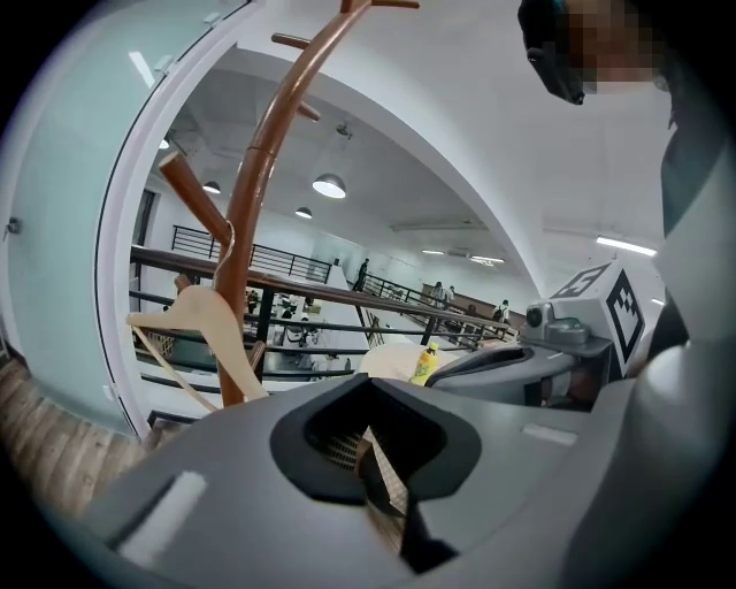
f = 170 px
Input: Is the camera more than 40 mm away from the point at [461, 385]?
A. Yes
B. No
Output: A.
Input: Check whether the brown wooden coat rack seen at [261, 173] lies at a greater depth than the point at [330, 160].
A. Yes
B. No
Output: B.
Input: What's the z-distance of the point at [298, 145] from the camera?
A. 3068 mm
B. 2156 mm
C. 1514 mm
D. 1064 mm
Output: A.
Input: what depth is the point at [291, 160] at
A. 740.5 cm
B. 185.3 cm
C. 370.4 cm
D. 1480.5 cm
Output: C.
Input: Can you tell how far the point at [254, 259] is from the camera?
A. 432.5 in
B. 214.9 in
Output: B.
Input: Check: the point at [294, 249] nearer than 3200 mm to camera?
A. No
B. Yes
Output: A.
